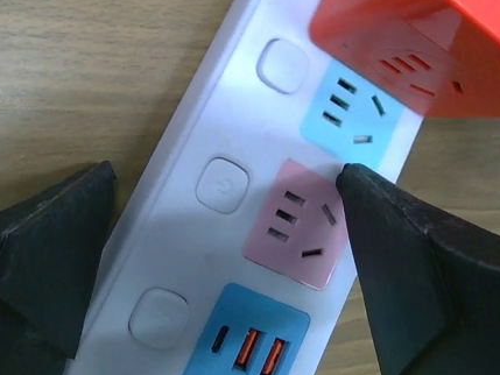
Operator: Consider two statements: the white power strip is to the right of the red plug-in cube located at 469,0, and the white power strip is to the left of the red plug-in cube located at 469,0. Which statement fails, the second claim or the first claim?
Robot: the first claim
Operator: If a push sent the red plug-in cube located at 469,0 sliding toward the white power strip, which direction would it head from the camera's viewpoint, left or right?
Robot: left
